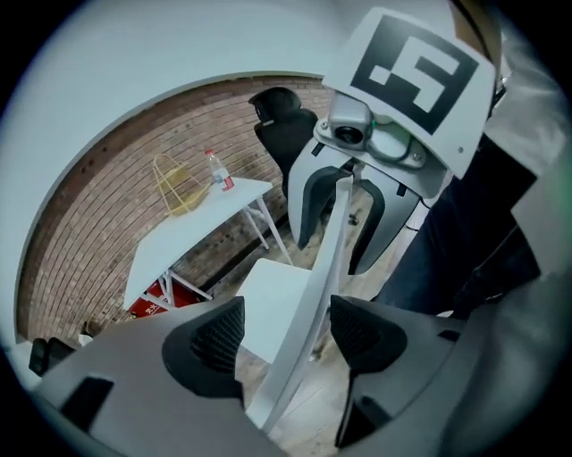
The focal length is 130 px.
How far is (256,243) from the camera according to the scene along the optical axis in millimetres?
1345

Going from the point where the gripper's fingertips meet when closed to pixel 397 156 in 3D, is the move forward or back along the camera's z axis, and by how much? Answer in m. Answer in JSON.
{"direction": "back", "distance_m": 0.027}

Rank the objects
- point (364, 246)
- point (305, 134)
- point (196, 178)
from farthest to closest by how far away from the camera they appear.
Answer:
point (196, 178)
point (305, 134)
point (364, 246)

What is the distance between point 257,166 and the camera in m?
1.062

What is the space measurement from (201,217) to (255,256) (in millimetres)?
825

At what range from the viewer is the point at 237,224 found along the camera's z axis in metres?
1.150

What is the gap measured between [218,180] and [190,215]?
0.238 m

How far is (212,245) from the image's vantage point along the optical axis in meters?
1.051

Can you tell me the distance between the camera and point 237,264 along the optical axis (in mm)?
1266

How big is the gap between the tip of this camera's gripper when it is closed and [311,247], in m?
1.117

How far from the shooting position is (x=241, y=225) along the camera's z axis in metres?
1.182

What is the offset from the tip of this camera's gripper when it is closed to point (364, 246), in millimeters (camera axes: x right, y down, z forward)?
(61, -39, 5)

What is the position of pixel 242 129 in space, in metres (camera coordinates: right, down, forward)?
(-0.347, -0.763, 0.853)

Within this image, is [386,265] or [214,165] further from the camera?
[386,265]

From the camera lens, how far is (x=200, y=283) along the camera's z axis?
1.069 metres

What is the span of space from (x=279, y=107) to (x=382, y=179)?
2.411ft

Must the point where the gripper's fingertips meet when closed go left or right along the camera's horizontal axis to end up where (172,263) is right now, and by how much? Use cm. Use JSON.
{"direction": "left", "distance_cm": 40.7}

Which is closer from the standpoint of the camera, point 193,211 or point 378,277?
point 193,211

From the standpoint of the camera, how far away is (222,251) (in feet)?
3.738

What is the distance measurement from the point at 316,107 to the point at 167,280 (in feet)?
6.833

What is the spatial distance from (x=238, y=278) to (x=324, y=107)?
83.76 inches

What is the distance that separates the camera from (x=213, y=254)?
42.63 inches

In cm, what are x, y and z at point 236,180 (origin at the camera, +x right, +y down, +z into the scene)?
(-30.7, -29.5, 73.9)

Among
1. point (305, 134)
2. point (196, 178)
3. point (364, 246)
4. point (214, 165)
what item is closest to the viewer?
point (364, 246)

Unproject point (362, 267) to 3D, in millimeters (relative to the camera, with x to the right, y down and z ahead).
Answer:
(71, 35, 119)

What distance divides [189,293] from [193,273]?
190mm

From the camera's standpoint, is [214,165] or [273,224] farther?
[273,224]
